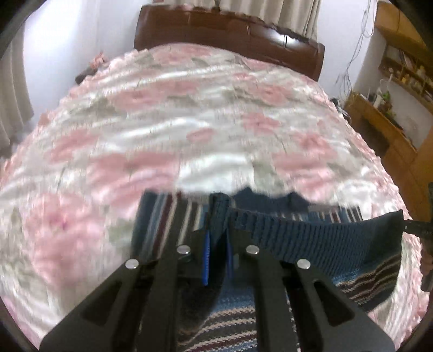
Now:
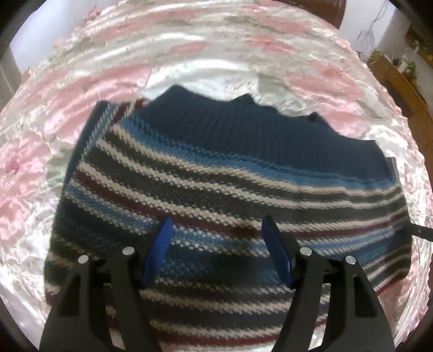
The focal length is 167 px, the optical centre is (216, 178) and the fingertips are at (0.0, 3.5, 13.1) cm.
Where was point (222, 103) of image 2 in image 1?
[232, 196]
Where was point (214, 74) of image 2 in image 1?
[224, 169]
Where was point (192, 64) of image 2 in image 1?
[208, 158]
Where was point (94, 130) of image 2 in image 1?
[151, 215]
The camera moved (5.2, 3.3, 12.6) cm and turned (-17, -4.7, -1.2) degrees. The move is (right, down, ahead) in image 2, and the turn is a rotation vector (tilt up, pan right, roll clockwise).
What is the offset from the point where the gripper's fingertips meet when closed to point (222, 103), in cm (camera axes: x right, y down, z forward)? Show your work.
Match in image 1: (232, 196)
Lens distortion: too large to triangulate
Depth ~ 19.4 cm
Right of the camera ~ 0.8 cm
Down from the camera ~ -9.4 cm
From the fingertips = (right, down, depth) - fingertips = (0.8, -9.4, 19.4) - (0.0, 3.5, 13.1) = (0.8, -12.9, 6.3) cm
Between the fingers? no
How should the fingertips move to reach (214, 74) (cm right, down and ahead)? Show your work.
Match in image 1: (224, 169)
Lens distortion: too large to triangulate
Depth ~ 22.1 cm
Right of the camera ~ -0.3 cm
Down from the camera ~ -15.9 cm
From the fingertips = (right, down, depth) - fingertips = (-0.3, -15.9, 22.1) - (0.0, 3.5, 13.1) = (-0.3, -19.4, 9.0) cm
Between the fingers? no
